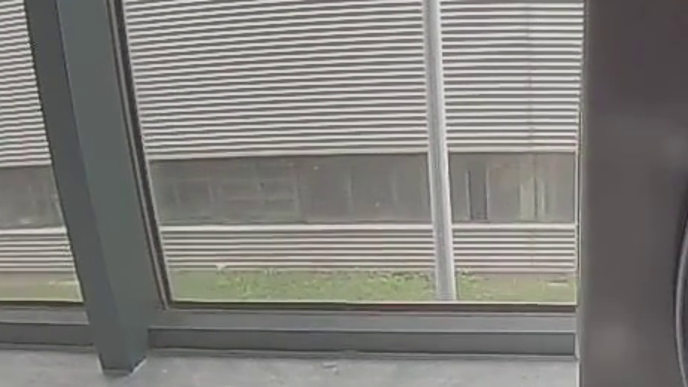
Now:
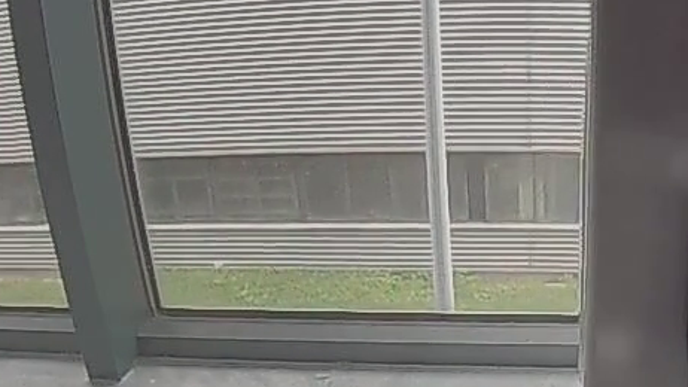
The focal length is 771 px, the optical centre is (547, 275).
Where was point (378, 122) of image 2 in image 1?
[382, 122]
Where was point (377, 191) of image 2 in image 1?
[379, 191]
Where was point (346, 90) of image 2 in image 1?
[352, 86]
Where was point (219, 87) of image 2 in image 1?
[229, 86]
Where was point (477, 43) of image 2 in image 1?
[477, 44]
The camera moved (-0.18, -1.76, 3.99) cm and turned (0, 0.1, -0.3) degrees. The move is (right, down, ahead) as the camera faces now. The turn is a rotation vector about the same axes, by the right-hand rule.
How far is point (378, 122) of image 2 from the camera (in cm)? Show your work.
Same point in image 1: (382, 122)
Lens distortion: small
Corrected for the turn = (382, 122) rotated by (0, -0.1, 0.3) degrees = (381, 121)
Parallax in x = 381 - 378 = 3 px, too small to triangulate
Estimated depth ≈ 118.0 cm
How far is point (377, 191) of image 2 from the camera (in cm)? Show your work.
Same point in image 1: (379, 191)
Lens distortion: small
Corrected for the turn = (379, 191) rotated by (0, -0.1, 0.3) degrees = (378, 190)
Parallax in x = 378 - 377 = 1 px, too small to triangulate
Estimated depth ≈ 122.8 cm
